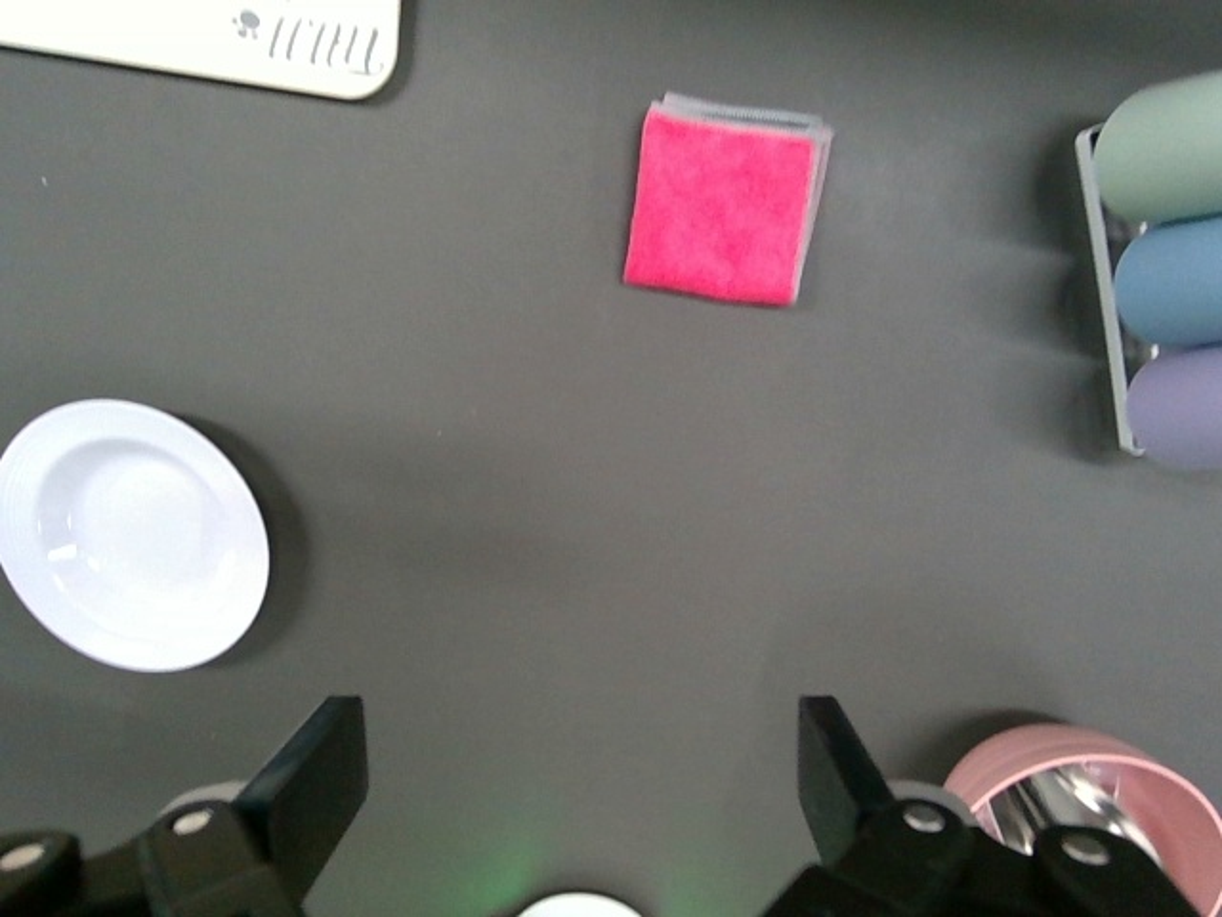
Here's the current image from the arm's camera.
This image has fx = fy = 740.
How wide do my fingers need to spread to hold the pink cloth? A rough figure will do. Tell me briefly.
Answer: Somewhere near 12 cm.
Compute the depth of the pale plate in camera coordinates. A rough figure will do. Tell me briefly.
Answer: Maybe 59 cm.
